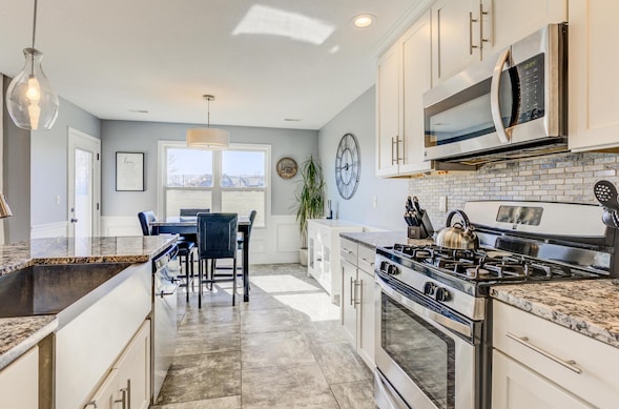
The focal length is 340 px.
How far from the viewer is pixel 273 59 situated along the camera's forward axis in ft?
9.60

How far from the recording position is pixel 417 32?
209 centimetres

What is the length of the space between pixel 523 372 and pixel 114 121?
6068 millimetres

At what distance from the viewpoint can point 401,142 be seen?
2.34 meters

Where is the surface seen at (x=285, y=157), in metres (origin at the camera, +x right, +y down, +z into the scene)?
(-0.43, -0.84, 5.97)

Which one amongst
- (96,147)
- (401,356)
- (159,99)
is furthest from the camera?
(96,147)

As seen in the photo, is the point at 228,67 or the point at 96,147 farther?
the point at 96,147

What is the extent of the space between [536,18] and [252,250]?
5.22 meters

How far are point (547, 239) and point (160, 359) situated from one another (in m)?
2.19

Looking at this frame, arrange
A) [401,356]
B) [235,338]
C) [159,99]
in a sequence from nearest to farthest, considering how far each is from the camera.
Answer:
[401,356] → [235,338] → [159,99]

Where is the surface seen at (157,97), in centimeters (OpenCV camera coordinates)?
(-187, -131, 410)

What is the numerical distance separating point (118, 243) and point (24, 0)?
5.24 feet

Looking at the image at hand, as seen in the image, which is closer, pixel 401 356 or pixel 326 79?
pixel 401 356

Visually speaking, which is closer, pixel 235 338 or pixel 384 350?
pixel 384 350

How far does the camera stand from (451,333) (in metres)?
1.30

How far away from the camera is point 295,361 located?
8.16ft

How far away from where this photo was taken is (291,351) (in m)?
2.63

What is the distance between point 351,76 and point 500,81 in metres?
2.16

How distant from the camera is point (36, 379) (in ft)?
2.64

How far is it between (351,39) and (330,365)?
95.4 inches

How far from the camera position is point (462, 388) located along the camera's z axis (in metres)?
1.22

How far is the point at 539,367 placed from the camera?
38.1 inches

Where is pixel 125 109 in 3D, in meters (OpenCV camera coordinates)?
(-2.61, -1.34, 4.76)
